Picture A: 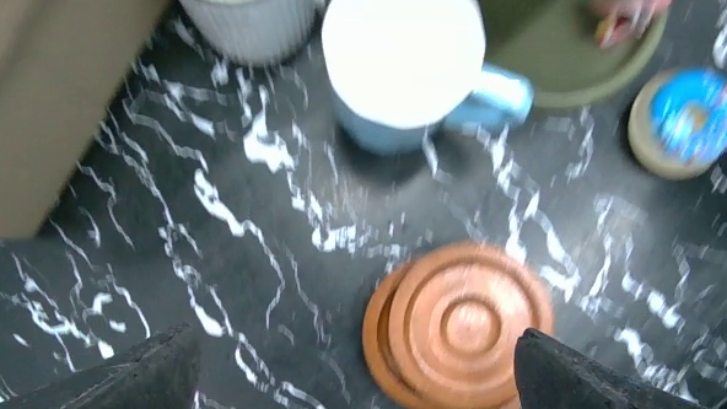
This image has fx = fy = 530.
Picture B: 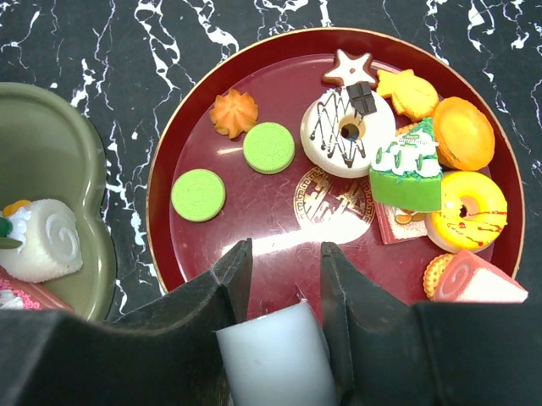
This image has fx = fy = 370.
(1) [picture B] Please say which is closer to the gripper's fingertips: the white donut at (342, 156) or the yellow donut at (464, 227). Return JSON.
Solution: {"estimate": "white donut"}
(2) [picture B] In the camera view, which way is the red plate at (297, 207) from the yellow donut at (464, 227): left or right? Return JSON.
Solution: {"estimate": "left"}
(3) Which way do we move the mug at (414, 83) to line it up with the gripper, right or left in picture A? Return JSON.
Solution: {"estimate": "left"}
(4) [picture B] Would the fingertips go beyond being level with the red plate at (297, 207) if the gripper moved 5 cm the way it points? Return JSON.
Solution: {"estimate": false}
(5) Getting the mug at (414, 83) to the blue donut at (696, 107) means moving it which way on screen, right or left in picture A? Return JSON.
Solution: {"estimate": "right"}
